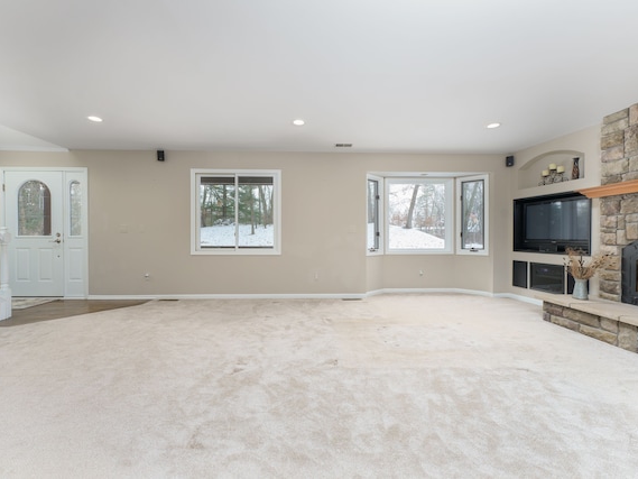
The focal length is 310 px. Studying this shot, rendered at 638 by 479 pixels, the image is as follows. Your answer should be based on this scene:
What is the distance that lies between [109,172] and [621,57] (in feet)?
21.4

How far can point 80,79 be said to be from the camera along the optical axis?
2803 mm

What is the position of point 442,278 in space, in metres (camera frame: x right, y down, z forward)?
(2.30, 0.73, 5.70)

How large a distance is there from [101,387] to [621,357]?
14.0 feet

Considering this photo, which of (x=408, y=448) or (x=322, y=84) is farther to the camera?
(x=322, y=84)

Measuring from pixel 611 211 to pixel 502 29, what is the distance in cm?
297

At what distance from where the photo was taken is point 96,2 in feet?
6.11

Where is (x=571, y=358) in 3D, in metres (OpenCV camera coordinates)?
(2.22, 1.04, 2.68)

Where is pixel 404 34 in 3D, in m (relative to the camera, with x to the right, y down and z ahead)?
(0.59, -1.41, 2.11)

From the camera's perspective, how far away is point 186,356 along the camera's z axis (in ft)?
9.09

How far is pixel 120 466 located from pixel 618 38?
4021mm

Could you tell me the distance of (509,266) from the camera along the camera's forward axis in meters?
5.32

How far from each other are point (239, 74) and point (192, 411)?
2.63 m

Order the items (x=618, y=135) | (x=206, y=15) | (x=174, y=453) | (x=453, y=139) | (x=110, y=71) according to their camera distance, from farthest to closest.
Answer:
(x=453, y=139), (x=618, y=135), (x=110, y=71), (x=206, y=15), (x=174, y=453)

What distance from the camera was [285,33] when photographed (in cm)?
212

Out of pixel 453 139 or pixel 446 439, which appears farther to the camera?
pixel 453 139

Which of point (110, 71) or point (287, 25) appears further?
point (110, 71)

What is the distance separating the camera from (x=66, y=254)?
518 cm

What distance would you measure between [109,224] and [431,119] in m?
5.20

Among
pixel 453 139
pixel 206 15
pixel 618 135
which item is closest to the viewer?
pixel 206 15

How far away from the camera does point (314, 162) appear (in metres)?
5.25

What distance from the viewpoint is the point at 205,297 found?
5.17m

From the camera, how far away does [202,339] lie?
3.21 m
